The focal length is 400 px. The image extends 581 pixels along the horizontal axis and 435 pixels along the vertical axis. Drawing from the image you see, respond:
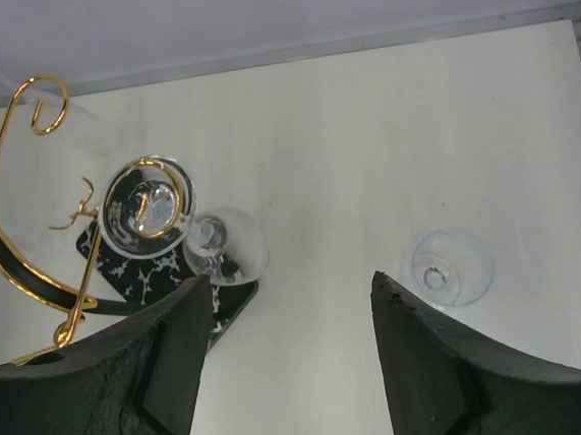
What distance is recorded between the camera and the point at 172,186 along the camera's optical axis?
0.27 m

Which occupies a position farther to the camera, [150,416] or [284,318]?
[284,318]

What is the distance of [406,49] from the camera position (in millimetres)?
578

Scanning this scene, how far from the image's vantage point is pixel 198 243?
13.84 inches

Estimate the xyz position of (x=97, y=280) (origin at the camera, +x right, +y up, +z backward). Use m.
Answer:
(-0.284, -0.092, -0.588)

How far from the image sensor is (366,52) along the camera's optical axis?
0.59 m

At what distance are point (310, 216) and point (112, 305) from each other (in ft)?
0.92

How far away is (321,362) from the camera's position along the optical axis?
0.49 m

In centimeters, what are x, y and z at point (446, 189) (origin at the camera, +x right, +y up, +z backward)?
(20.2, 3.6, -51.2)

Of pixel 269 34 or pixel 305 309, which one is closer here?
pixel 305 309

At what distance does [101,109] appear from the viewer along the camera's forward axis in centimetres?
67.3

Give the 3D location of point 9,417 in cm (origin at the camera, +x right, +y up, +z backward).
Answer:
(-3.4, -2.4, -4.8)

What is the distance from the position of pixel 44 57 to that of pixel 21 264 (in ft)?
1.62

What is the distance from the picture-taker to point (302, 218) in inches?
21.47

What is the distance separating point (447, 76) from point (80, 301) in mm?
522

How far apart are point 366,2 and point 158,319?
57.4 cm

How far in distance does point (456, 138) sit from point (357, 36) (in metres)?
0.22

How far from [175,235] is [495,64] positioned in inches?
19.86

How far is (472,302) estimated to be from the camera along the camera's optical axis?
468mm

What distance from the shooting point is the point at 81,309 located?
312 millimetres

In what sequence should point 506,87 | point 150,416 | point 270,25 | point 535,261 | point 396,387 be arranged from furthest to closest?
point 270,25, point 506,87, point 535,261, point 396,387, point 150,416

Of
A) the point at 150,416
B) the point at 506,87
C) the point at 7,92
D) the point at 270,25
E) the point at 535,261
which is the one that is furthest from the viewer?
the point at 7,92

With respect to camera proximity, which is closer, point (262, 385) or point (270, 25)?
point (262, 385)
